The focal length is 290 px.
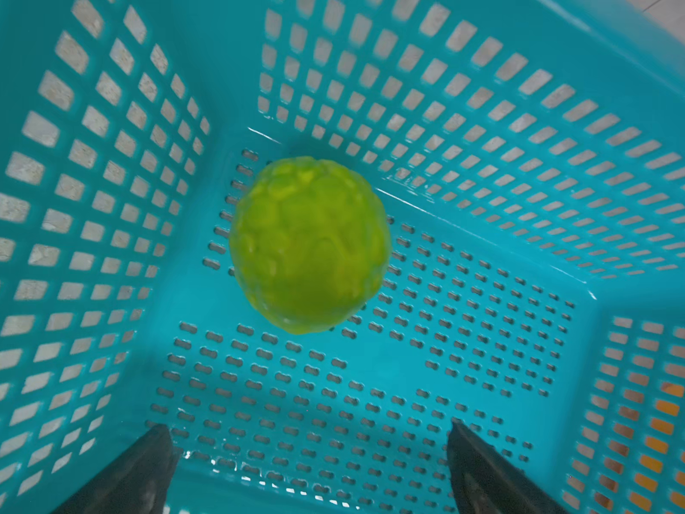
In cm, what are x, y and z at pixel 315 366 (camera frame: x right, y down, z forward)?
(-1.7, 6.1, 16.6)

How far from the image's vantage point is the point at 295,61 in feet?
0.403

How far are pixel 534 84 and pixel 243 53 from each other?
11.3 cm

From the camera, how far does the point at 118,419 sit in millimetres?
135

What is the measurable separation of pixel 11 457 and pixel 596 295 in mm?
329

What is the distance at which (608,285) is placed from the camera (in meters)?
0.216

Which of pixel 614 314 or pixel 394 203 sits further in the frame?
pixel 614 314

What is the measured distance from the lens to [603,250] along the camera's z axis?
0.186m

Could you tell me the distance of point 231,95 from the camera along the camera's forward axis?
0.463 feet

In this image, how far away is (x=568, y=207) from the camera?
0.161 m

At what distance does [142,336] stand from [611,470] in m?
0.289

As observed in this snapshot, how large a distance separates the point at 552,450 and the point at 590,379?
0.174 ft

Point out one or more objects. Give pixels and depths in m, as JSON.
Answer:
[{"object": "blue basket", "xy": [491, 209], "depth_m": 0.177}]

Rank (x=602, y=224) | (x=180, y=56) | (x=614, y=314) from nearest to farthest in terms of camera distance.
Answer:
(x=180, y=56)
(x=602, y=224)
(x=614, y=314)

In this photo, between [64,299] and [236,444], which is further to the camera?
[236,444]

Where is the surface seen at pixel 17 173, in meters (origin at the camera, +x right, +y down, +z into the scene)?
(-0.086, -0.021, 0.068)

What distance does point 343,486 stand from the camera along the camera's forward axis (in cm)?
16.9

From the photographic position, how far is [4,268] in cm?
6.9
